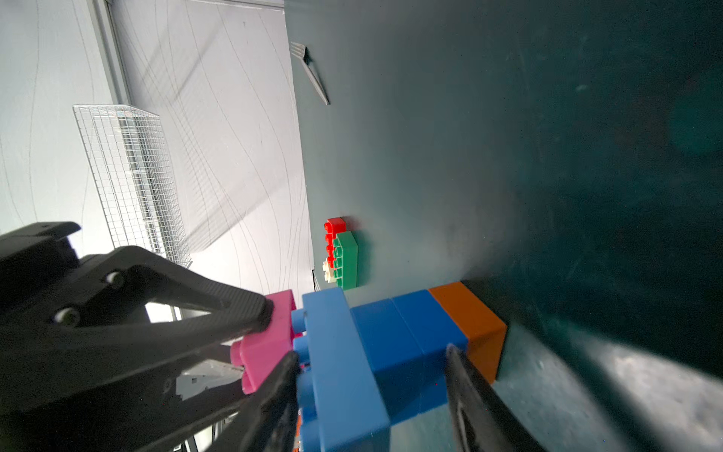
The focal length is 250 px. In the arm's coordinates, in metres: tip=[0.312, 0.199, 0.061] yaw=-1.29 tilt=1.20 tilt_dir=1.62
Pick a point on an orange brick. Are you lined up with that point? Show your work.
Orange brick: at (475, 319)
Spot straight below the gripper: (481, 331)
Gap right in the picture ≈ 0.005 m, ignoring height (the point only appears left of the landing spot because of the viewpoint)
Gap up in the picture ≈ 0.012 m
Picture right, in the arm's axes = (cos(yaw), sin(yaw)) = (cos(-1.29), sin(-1.29)) = (0.277, -0.961)
Picture up, in the arm's axes = (-sin(yaw), cos(yaw)) = (0.961, 0.277)
Move = gap right × picture right + gap up × picture up = 0.005 × (0.277, -0.961) + 0.012 × (0.961, 0.277) = (0.013, -0.001) m
Target = tip + move = (0.312, 0.199) + (0.013, -0.001) = (0.325, 0.198) m
Distance to move = √(0.013² + (-0.001)²) = 0.013 m
Lined up (within 0.02 m)? 0.013 < 0.02, so yes
